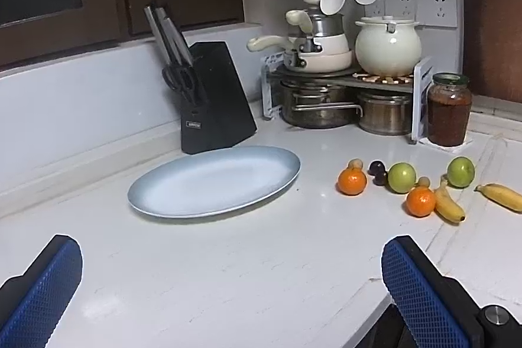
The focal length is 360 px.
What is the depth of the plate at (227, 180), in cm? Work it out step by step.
Actual size ≈ 30.5 cm
Edge pixels: (129, 201), (300, 164)
Size in pixels = √((300 - 129)² + (201 - 164)²) = 175 px
Distance from the camera = focal length × actual size / size in pixels = 360 × 30.5 / 175 = 62.7 cm
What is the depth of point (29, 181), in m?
0.62
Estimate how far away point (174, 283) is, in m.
0.41
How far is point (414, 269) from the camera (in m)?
0.09
